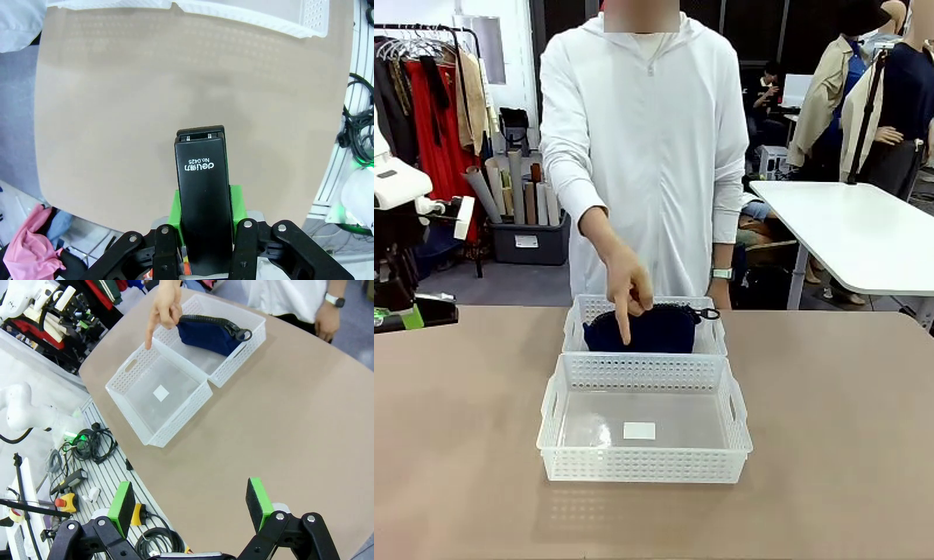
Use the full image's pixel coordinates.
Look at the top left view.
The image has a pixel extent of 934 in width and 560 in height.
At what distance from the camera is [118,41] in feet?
1.034

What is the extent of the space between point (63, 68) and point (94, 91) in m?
0.087

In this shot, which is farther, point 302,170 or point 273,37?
point 302,170

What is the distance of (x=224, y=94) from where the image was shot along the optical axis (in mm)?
321

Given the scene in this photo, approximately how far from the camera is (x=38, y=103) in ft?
1.194

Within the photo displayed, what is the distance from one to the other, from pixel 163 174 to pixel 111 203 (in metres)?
0.137

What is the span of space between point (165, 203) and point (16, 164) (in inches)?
80.06

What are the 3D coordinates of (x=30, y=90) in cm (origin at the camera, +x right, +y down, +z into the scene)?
(-129.1, -43.8, 136.1)

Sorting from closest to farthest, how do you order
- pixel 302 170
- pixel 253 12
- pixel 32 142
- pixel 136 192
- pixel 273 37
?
pixel 253 12, pixel 273 37, pixel 302 170, pixel 136 192, pixel 32 142

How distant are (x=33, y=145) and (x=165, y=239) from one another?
1920 mm

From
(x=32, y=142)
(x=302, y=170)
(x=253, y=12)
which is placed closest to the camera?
(x=253, y=12)

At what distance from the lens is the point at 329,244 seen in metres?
1.362

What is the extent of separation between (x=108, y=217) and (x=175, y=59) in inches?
13.53

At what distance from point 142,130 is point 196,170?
258mm

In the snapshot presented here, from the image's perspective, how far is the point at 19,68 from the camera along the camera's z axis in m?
1.326

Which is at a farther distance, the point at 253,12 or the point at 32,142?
the point at 32,142

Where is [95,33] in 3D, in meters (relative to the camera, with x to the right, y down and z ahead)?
(-0.162, -0.194, 0.315)

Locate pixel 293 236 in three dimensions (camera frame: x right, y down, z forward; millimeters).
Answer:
(51, 45, 87)

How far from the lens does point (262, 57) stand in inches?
11.68

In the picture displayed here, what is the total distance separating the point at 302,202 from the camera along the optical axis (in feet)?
1.158

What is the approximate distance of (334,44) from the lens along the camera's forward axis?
0.887 feet

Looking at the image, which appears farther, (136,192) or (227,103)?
(136,192)

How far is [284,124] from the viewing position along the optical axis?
321 mm
